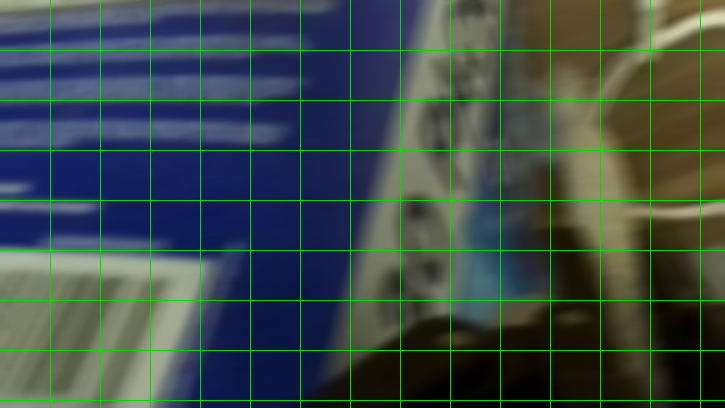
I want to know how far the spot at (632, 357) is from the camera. 13.9 centimetres from the camera.
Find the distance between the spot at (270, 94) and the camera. Approximately 16.9 centimetres.
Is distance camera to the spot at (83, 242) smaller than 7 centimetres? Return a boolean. False
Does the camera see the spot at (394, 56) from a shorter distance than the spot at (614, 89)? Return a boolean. True
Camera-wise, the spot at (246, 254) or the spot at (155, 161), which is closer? The spot at (246, 254), I think.
